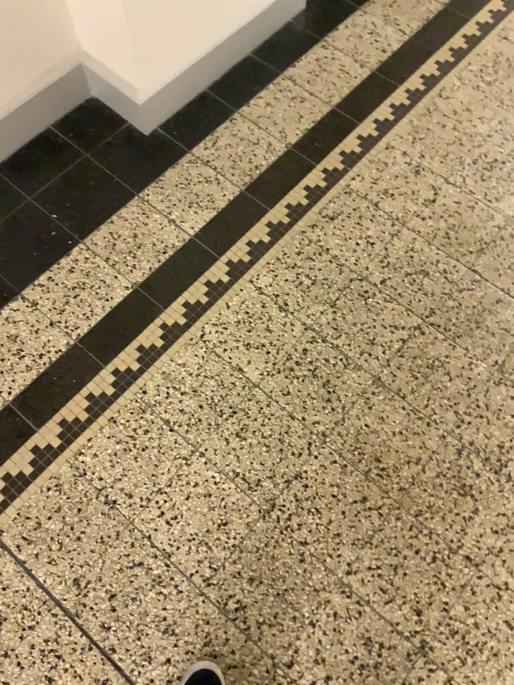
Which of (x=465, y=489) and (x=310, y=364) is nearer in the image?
(x=465, y=489)

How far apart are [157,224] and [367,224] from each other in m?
0.56

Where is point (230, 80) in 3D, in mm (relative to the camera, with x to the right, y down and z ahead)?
(-79, -784, 1735)

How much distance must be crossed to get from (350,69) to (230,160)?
0.52 m

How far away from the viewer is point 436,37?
1835mm

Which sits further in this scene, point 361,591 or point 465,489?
point 465,489

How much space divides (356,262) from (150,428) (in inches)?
26.3

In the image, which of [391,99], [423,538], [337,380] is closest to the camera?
[423,538]

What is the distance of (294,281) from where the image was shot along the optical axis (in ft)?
4.75

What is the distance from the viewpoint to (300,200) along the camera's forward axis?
155 centimetres

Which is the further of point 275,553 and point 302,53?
point 302,53

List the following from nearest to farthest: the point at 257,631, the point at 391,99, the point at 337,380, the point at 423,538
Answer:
the point at 257,631 → the point at 423,538 → the point at 337,380 → the point at 391,99

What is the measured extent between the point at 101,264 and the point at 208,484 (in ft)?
2.05

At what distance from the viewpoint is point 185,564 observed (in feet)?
3.83

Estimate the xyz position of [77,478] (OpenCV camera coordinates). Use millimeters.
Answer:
(-389, 313, 1235)

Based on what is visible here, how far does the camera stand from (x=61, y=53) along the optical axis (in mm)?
1530

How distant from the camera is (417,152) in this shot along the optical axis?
5.35 ft

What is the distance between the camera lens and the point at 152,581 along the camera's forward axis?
3.79 ft

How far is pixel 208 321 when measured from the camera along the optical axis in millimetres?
1395

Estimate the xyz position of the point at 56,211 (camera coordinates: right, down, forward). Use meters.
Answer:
(-0.54, -0.33, 1.52)

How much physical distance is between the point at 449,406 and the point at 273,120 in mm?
965

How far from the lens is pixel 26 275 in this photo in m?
1.44

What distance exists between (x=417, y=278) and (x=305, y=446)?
1.75 feet
